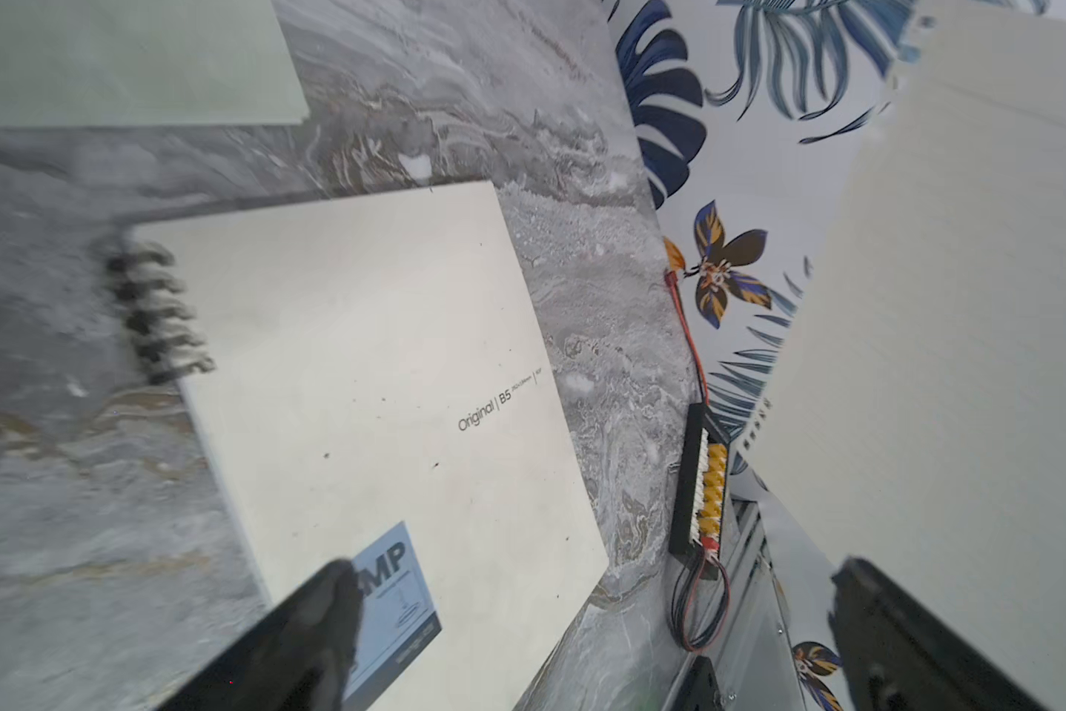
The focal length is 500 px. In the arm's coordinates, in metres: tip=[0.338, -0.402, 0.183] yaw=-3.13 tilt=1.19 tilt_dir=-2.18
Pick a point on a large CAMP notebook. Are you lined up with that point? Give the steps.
Large CAMP notebook: at (338, 324)
Going straight down, the gripper lands at: (232, 558)
Gap right in the picture: about 0.019 m
Gap up in the picture: about 0.092 m
Picture right, in the arm's axes = (cos(yaw), sin(yaw)) = (cos(-3.13), sin(-3.13)) = (-1.000, -0.012)
Picture up, in the arm's axes = (-sin(yaw), cos(yaw)) = (0.012, -1.000)
Move = gap right * picture right + gap up * picture up = 0.019 * (-1.000, -0.012) + 0.092 * (0.012, -1.000) = (-0.018, -0.092) m
Target = tip + move = (0.338, -0.402) + (-0.018, -0.092) = (0.320, -0.494) m
Distance to move = sqrt((-0.018)^2 + (-0.092)^2) = 0.094 m
Lined up (within 0.02 m)? 0.094 >= 0.02, so no
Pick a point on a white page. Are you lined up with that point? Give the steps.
White page: at (86, 3)
Going straight down, the gripper lands at: (232, 558)
Gap right in the picture: about -0.090 m
Gap up in the picture: about 0.172 m
Picture right, in the arm's axes = (cos(yaw), sin(yaw)) = (cos(-3.13), sin(-3.13)) = (-1.000, -0.012)
Picture up, in the arm's axes = (-sin(yaw), cos(yaw)) = (0.012, -1.000)
Move = gap right * picture right + gap up * picture up = -0.090 * (-1.000, -0.012) + 0.172 * (0.012, -1.000) = (0.092, -0.171) m
Target = tip + move = (0.338, -0.402) + (0.092, -0.171) = (0.430, -0.573) m
Distance to move = sqrt(0.092^2 + (-0.171)^2) = 0.194 m
Lined up (within 0.02 m)? 0.194 >= 0.02, so no
